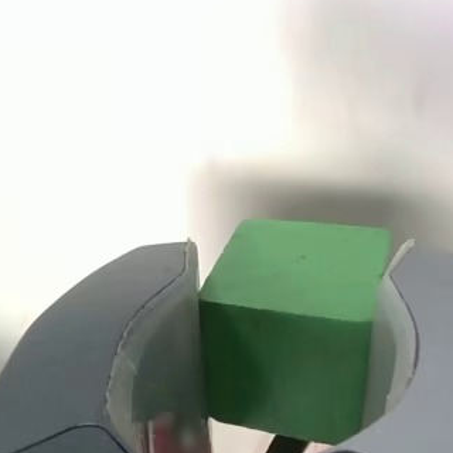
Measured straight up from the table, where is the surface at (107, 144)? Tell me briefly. Its height is 0.0 centimeters.
